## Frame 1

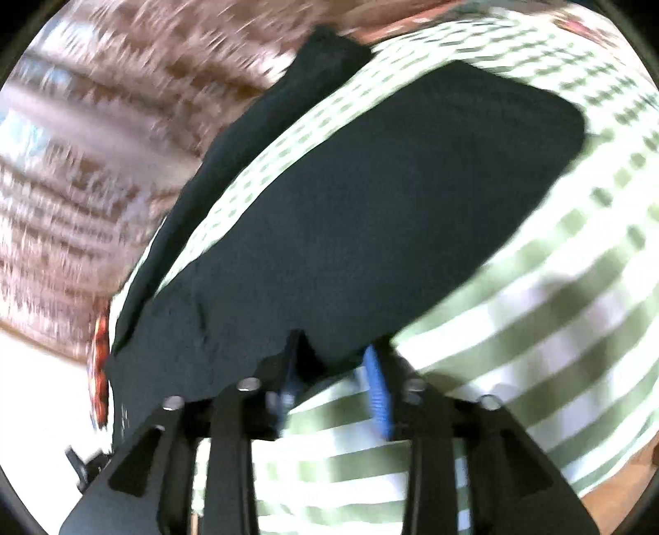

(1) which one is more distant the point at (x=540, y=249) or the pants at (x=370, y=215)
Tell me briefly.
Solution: The pants at (x=370, y=215) sits farther back.
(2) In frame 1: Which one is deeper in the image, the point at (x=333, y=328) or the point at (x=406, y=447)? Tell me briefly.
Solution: Farther: the point at (x=333, y=328)
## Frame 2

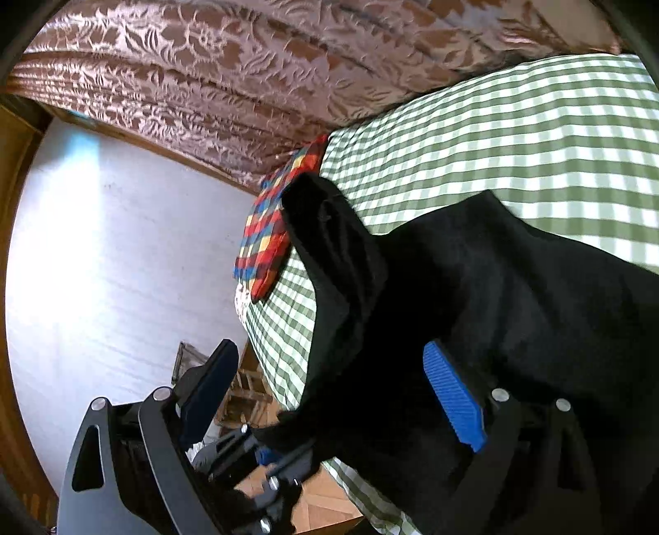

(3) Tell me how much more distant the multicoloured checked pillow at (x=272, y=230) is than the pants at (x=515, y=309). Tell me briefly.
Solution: By about 42.1 cm.
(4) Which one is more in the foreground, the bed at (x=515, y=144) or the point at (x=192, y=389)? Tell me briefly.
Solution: The point at (x=192, y=389) is closer to the camera.
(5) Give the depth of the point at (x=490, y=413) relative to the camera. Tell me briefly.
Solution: It's 6.0 cm away.
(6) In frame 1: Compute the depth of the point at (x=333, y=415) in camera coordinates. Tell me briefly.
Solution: I'd estimate 10.7 cm.
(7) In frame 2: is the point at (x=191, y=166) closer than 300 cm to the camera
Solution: Yes.
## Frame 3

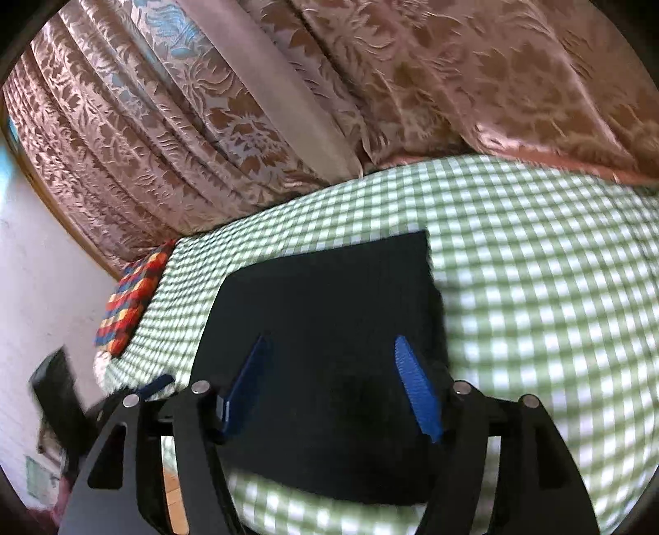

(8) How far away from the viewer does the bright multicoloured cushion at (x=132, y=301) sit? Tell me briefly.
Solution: Approximately 57.1 cm.
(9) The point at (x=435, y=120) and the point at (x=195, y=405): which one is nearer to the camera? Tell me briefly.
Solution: It looks like the point at (x=195, y=405) is nearer.
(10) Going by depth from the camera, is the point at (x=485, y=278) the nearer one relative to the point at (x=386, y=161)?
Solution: Yes.
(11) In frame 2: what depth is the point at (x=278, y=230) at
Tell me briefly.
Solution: Roughly 54.1 cm from the viewpoint.
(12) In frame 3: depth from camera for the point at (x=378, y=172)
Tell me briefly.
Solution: 43.9 cm or so.
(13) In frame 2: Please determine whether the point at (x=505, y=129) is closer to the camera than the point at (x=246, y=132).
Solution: Yes.
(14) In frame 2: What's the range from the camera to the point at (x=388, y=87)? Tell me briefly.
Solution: Depth: 33.2 cm.
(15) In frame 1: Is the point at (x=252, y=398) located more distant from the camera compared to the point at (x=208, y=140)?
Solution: No.
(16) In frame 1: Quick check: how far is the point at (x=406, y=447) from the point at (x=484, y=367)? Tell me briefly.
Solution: Estimated: 4.5 cm.
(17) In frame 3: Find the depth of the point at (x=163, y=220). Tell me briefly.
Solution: Looks like 61.7 cm.
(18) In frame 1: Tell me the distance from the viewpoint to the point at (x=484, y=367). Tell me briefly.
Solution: Maybe 7.8 cm.
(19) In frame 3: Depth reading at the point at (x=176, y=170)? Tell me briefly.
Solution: The depth is 48.4 cm.
